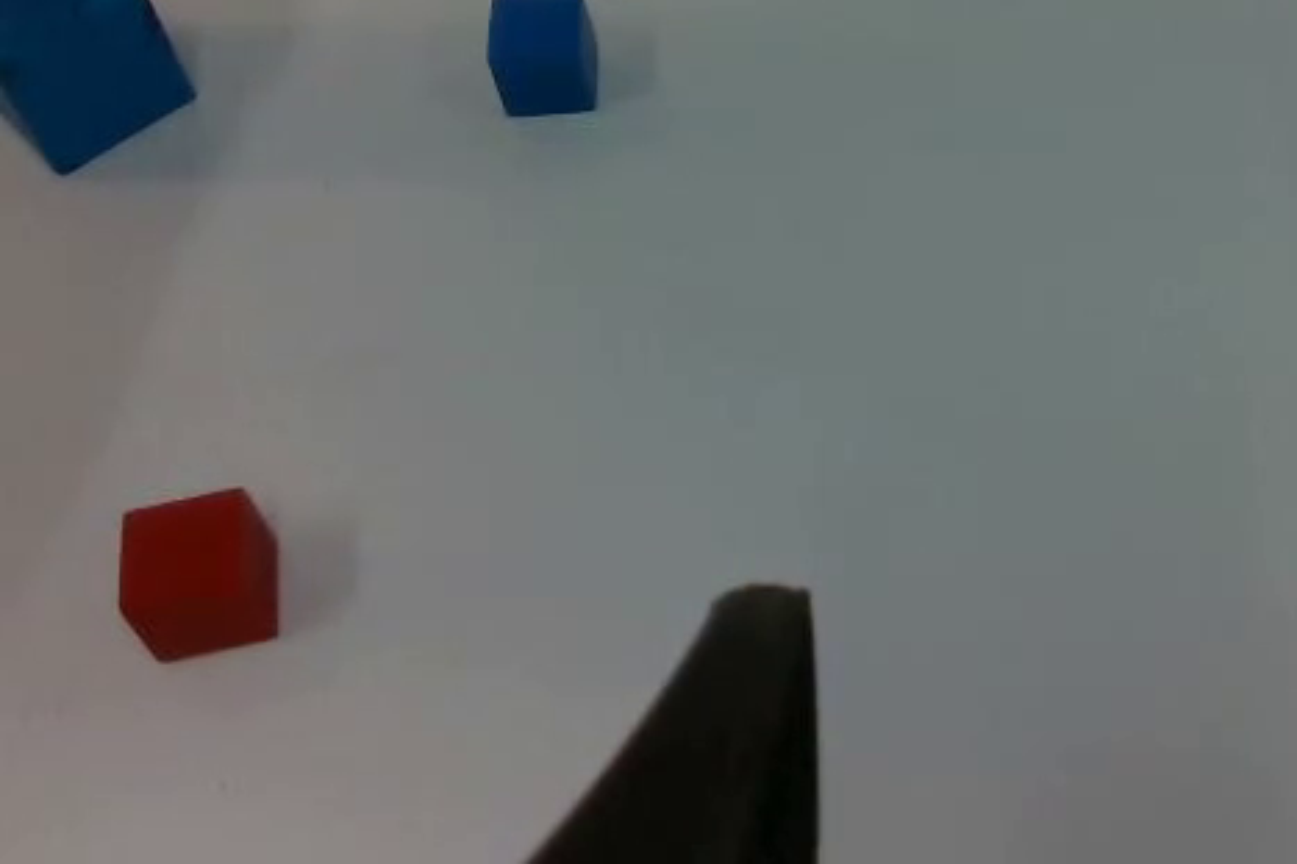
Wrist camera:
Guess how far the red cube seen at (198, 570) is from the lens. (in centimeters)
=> The depth is 41.2 cm.
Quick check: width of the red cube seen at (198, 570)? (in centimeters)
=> I'd say 3.9 cm.
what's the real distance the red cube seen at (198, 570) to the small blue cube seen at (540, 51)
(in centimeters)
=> 18.8 cm
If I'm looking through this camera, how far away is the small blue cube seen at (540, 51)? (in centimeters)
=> Approximately 52.5 cm.
